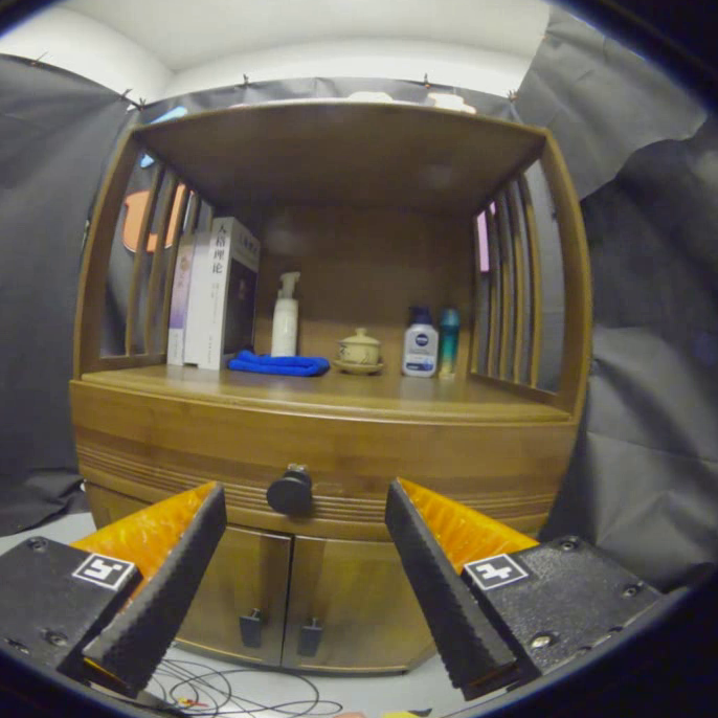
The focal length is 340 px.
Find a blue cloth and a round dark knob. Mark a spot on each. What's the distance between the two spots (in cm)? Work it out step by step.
Blue cloth: at (271, 365), depth ≈ 49.9 cm
Round dark knob: at (289, 491), depth ≈ 24.8 cm
Gap across the image ≈ 11.3 cm
Depth gap = 49.9 - 24.8 = 25.1 cm
Total distance = √(gap across the image² + depth gap²) = √(11.3² + 25.1²) = 27.5 cm
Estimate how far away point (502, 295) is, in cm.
45.4
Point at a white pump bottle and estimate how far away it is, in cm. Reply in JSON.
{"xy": [285, 308], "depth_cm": 60.0}
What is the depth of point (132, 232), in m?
1.062
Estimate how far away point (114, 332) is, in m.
1.070
